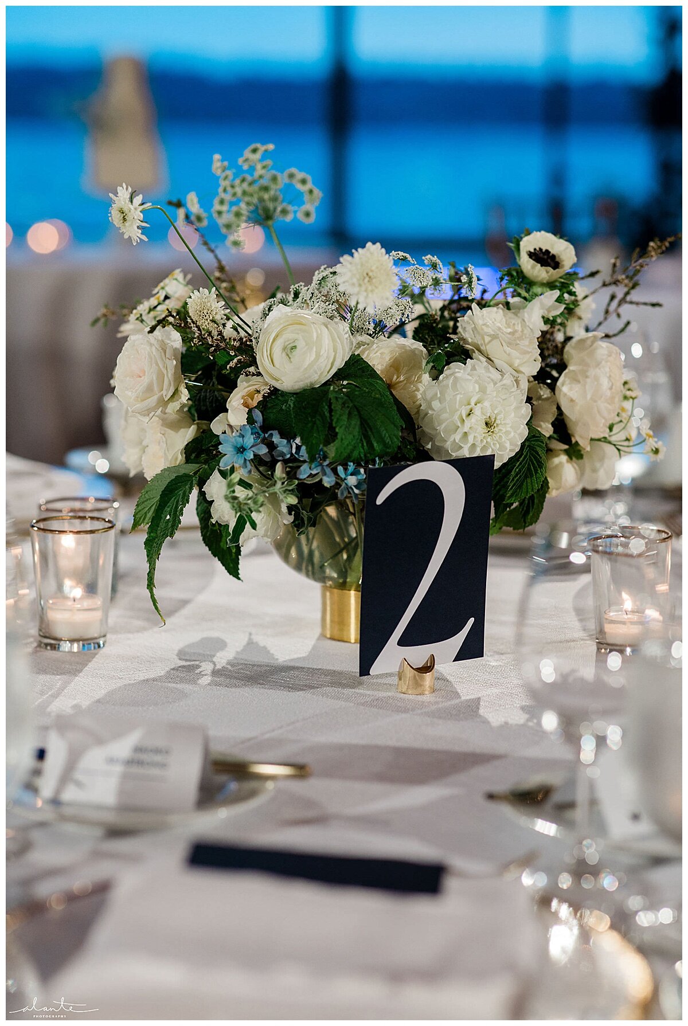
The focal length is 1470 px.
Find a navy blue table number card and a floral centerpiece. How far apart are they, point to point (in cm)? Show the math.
Navy blue table number card: pixel (424, 562), depth ≈ 107.2 cm
Floral centerpiece: pixel (362, 379), depth ≈ 103.2 cm
Offset in the image plane ≈ 13.8 cm
Depth offset = 107.2 − 103.2 = 4.0 cm
Straight-line distance = √(offset in the image plane² + depth offset²) = √(13.8² + 4.0²) = 14.4 cm
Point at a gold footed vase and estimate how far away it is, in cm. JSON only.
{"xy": [331, 564], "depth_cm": 115.0}
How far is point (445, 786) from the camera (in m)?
0.927
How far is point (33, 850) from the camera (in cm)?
85.3
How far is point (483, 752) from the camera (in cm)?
97.6
